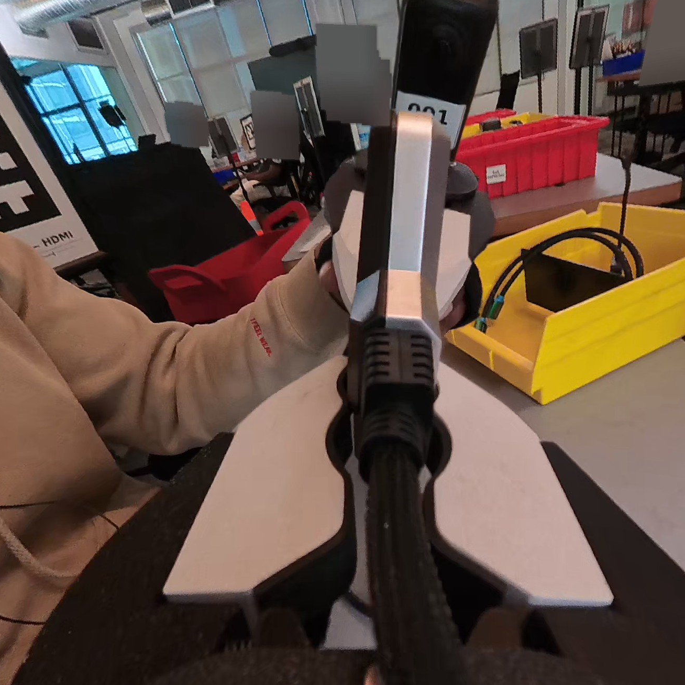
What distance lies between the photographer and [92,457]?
1.288 feet

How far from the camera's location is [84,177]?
1.095 meters

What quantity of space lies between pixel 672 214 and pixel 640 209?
0.044 metres

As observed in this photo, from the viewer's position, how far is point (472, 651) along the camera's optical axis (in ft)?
0.153

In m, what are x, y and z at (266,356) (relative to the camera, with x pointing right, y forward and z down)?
(-0.064, 0.385, 0.015)

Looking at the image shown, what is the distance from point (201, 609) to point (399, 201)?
0.085 m

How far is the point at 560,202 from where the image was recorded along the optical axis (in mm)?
772

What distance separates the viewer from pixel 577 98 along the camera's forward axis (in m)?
3.738

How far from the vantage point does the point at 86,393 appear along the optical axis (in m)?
0.415

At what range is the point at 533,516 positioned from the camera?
6.9 centimetres

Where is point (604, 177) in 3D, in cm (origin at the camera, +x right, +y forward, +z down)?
(54.5, 85.3, -33.6)

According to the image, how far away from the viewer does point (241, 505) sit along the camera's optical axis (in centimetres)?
7.6

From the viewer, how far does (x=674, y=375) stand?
0.380 meters

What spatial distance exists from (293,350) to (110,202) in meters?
0.951

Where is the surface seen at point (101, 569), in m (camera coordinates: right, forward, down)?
(-0.037, 0.067, 0.036)
